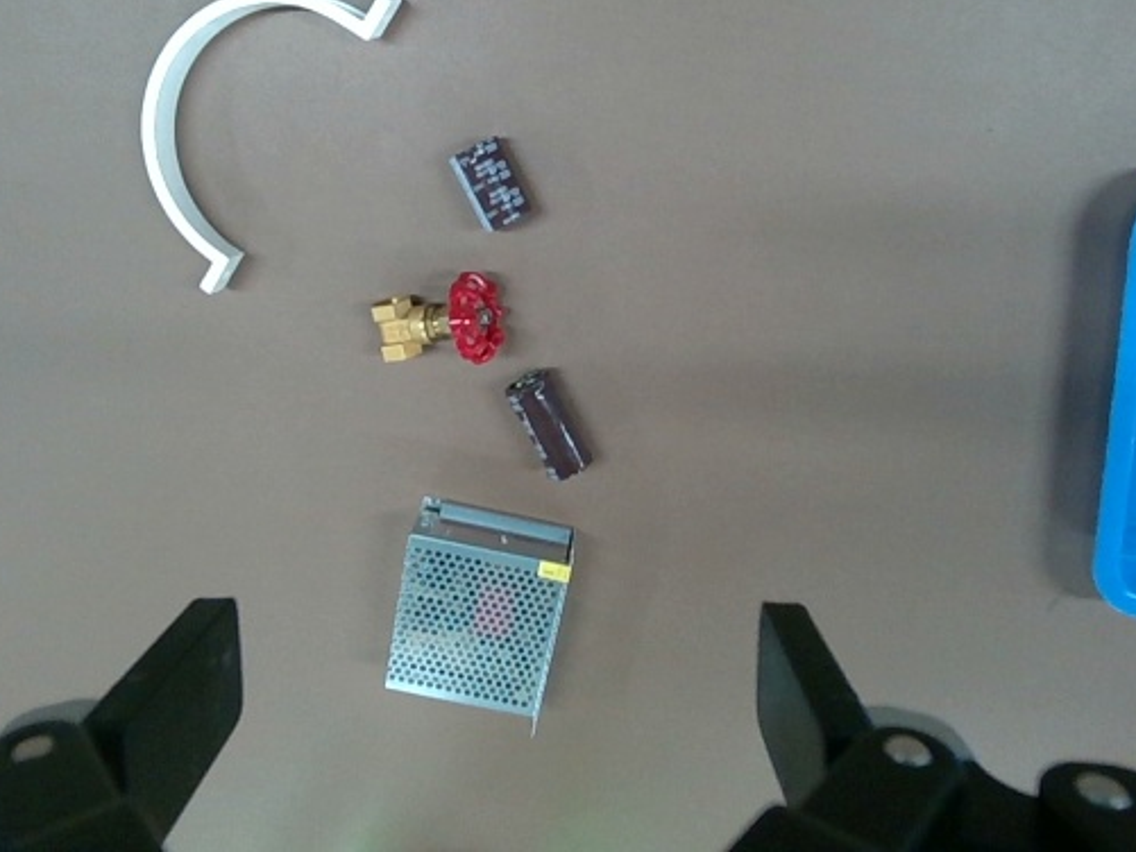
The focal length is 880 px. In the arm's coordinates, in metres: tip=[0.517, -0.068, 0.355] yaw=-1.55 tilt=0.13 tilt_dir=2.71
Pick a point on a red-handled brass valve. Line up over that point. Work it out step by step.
Red-handled brass valve: pixel (413, 325)
Spot straight below the gripper: (571, 298)
Gap right in the picture ≈ -0.089 m
Gap up in the picture ≈ -0.010 m
Picture right, in the arm's axes = (cos(yaw), sin(yaw)) = (cos(-1.55), sin(-1.55)) = (0.021, -1.000)
Picture up, in the arm's axes = (-sin(yaw), cos(yaw)) = (1.000, 0.021)
Move = gap right * picture right + gap up * picture up = -0.089 * (0.021, -1.000) + (-0.010) * (1.000, 0.021) = (-0.012, 0.089) m
Target = tip + move = (0.517, -0.068) + (-0.012, 0.089) = (0.505, 0.021) m
Length of the move = sqrt((-0.012)^2 + 0.089^2) = 0.090 m
Lined up before moving (within 0.02 m)? 0.090 >= 0.02, so no
